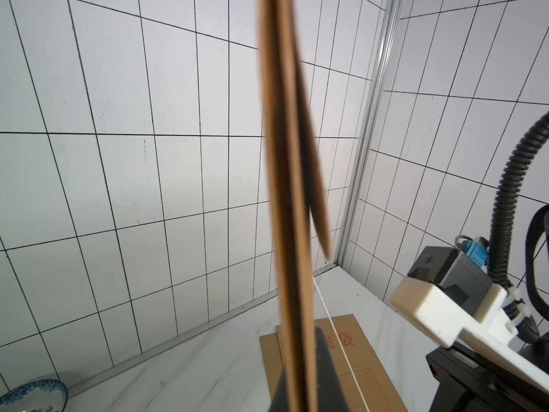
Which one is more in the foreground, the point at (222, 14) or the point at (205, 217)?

In this photo, of the point at (222, 14) and the point at (205, 217), the one closer to the camera is the point at (222, 14).

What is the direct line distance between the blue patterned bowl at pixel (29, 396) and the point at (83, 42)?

From the blue patterned bowl at pixel (29, 396) to the point at (83, 42) it is 54.1 cm.

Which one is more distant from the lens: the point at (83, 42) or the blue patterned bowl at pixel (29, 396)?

Ranking the point at (83, 42) and the blue patterned bowl at pixel (29, 396) by depth, the farther comes out as the blue patterned bowl at pixel (29, 396).

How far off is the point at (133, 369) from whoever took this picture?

Along the camera's viewing axis, the point at (133, 369) is 51.4 cm out.

